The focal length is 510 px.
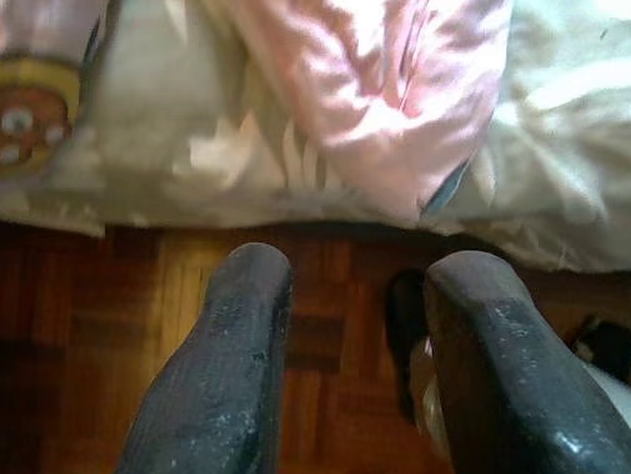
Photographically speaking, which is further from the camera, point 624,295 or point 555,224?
point 624,295

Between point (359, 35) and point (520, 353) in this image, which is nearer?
point (520, 353)

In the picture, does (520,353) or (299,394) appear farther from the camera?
(299,394)

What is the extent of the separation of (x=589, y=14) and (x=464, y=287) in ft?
0.800

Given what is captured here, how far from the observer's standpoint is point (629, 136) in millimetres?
262

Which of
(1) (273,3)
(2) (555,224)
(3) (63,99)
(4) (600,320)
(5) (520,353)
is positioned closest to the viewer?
(5) (520,353)

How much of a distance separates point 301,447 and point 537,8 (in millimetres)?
600

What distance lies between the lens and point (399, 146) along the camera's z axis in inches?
9.60

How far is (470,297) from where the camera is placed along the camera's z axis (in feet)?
0.266

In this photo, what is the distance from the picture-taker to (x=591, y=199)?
277mm

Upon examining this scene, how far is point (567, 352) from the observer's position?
0.219 ft

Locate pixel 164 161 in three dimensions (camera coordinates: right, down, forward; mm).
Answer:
(-84, -42, 282)

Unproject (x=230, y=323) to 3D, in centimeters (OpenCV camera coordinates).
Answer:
(-1.2, 1.2, 7.0)

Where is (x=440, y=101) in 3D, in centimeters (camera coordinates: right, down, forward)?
(6.0, -6.4, 24.0)

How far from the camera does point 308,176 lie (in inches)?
10.21

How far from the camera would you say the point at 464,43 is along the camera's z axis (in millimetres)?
236

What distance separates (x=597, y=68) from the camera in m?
0.260

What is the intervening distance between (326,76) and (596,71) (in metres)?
0.144

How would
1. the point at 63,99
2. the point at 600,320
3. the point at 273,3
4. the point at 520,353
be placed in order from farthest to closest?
1. the point at 600,320
2. the point at 63,99
3. the point at 273,3
4. the point at 520,353

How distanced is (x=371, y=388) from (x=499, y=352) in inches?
25.20

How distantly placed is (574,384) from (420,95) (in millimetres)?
198

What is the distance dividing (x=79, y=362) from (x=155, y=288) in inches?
6.09

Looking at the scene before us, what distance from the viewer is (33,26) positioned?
22.5 cm
